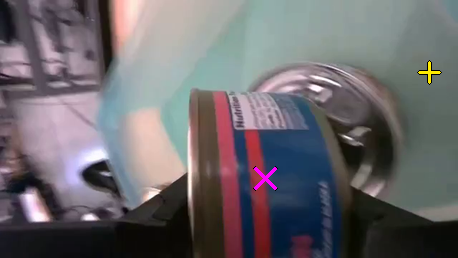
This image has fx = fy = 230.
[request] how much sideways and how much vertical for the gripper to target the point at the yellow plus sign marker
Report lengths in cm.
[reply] right by 8.4; up by 4.5
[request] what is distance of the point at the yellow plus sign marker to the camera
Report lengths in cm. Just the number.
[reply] 10.8
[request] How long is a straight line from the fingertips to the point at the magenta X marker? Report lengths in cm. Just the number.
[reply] 4.6
